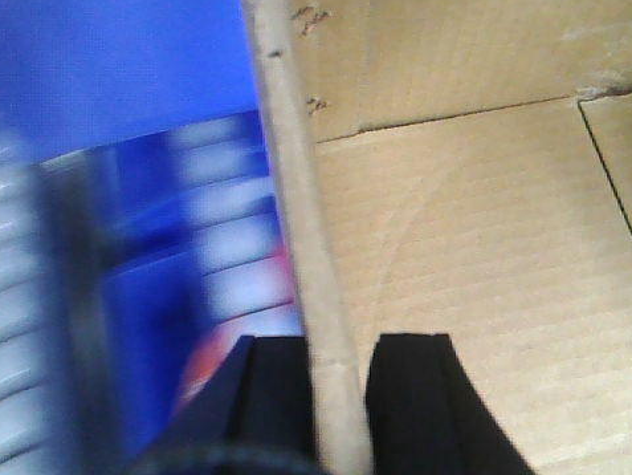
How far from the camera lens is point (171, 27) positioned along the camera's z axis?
35.2 cm

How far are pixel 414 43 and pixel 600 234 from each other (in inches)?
5.16

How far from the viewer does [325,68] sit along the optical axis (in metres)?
0.26

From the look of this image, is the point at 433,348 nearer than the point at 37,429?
Yes

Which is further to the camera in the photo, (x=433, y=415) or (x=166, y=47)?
(x=166, y=47)

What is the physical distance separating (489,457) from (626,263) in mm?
255

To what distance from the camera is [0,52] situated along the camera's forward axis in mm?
339

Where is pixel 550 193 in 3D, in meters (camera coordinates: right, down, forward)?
(0.113, -0.021, 0.312)

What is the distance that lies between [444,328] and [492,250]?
4.4cm

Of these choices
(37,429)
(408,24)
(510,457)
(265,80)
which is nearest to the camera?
(510,457)

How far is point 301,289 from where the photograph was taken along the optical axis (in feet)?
0.33

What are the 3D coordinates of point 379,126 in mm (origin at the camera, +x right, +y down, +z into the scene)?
(31, -54, 314)

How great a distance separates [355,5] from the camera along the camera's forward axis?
0.738ft

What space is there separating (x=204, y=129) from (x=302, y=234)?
13.34 inches

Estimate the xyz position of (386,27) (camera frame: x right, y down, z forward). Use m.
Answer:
(0.027, -0.080, 0.243)

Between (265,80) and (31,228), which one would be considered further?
(31,228)

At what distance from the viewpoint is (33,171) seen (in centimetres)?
41.7

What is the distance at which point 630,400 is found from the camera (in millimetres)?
284

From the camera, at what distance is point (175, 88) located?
1.301 ft

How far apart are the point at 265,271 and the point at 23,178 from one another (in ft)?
0.55

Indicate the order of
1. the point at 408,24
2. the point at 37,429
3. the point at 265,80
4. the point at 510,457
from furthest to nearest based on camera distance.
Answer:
the point at 37,429, the point at 408,24, the point at 265,80, the point at 510,457

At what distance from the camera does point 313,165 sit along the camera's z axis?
0.352 feet

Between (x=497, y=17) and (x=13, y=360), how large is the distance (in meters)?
0.29
